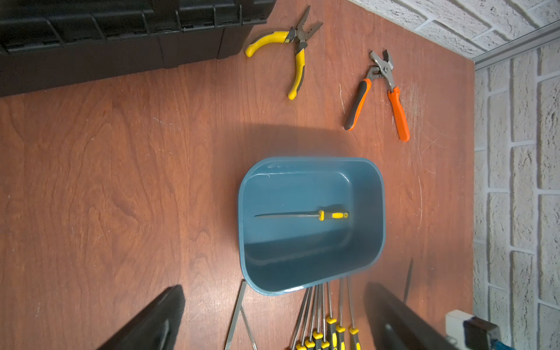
> In gripper-forward terms, how far away is the toolbox at x=73, y=41 from the tips? No need to be exact.
0.11 m
> Determine if the toolbox at x=73, y=41 is positioned left of the end effector. (yes/no)
yes
